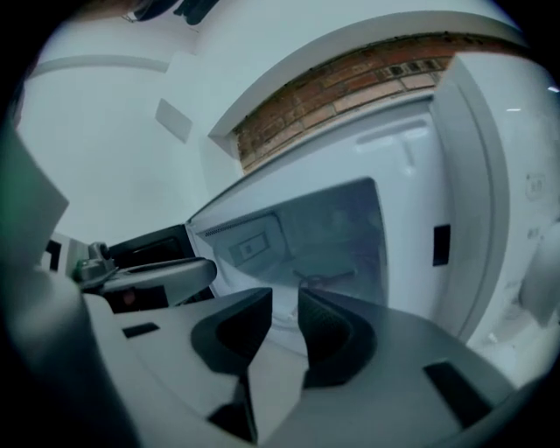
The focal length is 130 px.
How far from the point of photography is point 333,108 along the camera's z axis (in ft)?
1.109

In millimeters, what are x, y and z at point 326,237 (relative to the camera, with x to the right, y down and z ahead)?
(126, 44, 380)

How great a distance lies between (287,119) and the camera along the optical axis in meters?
0.433

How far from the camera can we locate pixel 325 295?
0.086 meters

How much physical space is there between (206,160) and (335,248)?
0.610 meters

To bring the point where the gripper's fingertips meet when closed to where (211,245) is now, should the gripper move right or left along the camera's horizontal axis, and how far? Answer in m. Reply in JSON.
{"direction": "left", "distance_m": 0.141}

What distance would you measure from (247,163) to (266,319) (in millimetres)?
642

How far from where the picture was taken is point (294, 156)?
0.078m

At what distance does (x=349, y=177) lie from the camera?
0.065m

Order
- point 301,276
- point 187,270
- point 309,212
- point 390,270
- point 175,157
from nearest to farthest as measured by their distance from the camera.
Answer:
point 390,270 → point 187,270 → point 301,276 → point 309,212 → point 175,157

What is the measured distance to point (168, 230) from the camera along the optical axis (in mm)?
196

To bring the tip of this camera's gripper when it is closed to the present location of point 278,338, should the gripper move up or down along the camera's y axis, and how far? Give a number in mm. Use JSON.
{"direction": "down", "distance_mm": 134}

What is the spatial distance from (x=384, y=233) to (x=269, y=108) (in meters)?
0.638

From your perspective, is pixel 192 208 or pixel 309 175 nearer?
pixel 309 175

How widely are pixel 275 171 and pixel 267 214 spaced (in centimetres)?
31.2

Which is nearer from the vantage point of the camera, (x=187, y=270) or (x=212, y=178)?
(x=187, y=270)

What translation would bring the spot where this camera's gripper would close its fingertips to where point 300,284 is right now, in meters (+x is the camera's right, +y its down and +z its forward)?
(0.044, 0.090, 0.180)

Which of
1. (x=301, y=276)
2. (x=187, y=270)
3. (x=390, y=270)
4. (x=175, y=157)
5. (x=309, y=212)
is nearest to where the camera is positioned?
(x=390, y=270)

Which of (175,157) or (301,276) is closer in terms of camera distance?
(301,276)

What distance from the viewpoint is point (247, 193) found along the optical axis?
112 millimetres

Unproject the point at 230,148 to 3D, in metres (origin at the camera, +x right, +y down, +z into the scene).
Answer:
(-0.269, -0.372, 0.584)

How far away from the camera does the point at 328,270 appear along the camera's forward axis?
30.2 centimetres

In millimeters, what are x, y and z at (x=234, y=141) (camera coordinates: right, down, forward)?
(-258, -418, 593)

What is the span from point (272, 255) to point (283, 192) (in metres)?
0.343

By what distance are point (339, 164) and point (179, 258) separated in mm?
284

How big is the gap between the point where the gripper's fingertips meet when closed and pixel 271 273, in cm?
27.3

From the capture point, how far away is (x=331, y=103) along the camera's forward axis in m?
0.337
